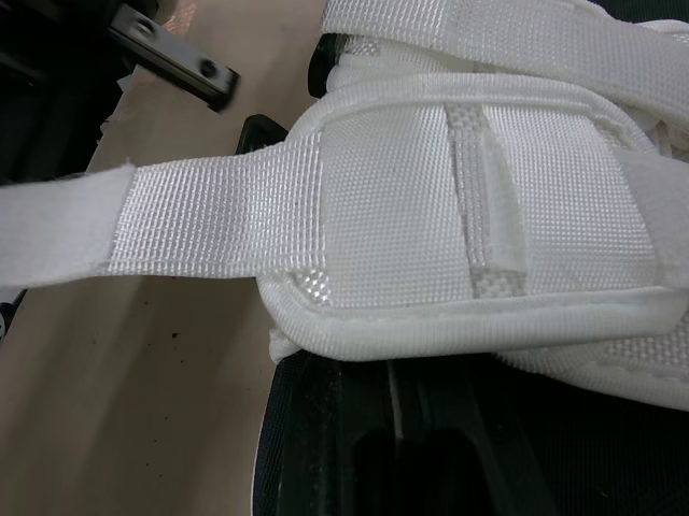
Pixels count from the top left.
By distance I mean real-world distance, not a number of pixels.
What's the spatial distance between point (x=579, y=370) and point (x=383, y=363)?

about 0.029 metres

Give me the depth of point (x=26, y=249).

about 0.069 metres

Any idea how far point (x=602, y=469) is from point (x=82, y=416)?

about 0.134 metres

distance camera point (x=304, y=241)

about 0.062 metres

